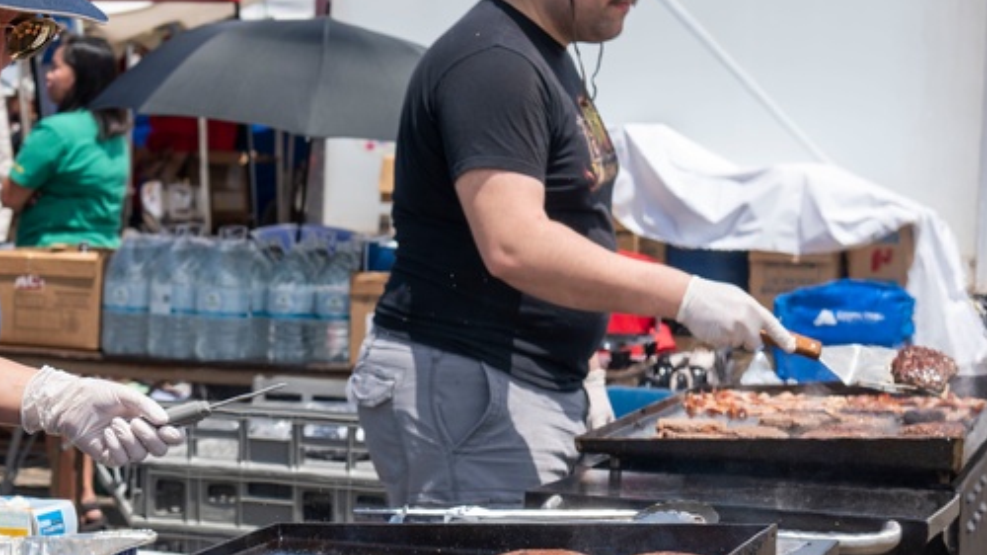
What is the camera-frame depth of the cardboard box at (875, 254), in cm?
866.4
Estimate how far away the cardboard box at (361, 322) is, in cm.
675.4
